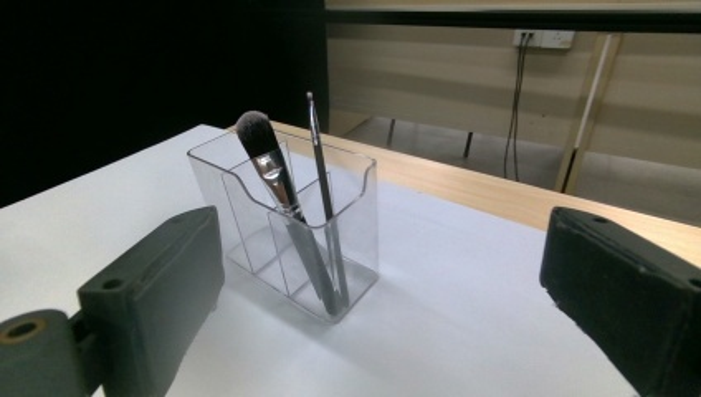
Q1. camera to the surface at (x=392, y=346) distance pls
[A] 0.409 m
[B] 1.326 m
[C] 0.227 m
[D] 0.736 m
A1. [C] 0.227 m

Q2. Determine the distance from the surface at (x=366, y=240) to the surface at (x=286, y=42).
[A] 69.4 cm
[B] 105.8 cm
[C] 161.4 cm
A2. [B] 105.8 cm

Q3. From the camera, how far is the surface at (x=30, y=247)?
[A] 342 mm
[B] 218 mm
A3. [A] 342 mm

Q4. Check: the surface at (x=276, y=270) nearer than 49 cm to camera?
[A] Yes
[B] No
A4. [A] Yes

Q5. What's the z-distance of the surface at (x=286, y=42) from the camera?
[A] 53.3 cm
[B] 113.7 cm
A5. [B] 113.7 cm

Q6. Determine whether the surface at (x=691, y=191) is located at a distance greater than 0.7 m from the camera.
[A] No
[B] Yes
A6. [B] Yes

